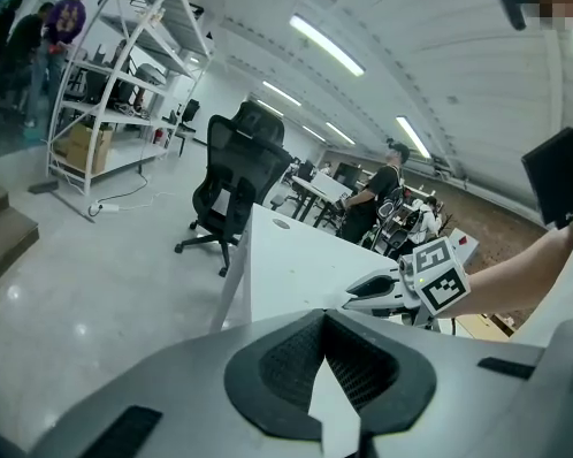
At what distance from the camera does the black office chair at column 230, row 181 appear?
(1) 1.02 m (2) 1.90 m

(1) 1.02 m

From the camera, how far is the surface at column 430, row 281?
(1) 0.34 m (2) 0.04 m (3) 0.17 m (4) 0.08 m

(3) 0.17 m

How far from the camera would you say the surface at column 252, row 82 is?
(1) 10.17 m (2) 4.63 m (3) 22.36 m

(2) 4.63 m

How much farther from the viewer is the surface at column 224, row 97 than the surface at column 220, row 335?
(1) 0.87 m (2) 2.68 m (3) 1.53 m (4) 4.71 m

(4) 4.71 m

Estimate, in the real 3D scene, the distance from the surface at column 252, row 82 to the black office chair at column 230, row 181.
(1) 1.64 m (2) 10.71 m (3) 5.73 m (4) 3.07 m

(3) 5.73 m

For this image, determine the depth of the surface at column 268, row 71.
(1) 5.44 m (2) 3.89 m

(2) 3.89 m

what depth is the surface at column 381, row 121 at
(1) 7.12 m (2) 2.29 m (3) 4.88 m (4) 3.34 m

(4) 3.34 m

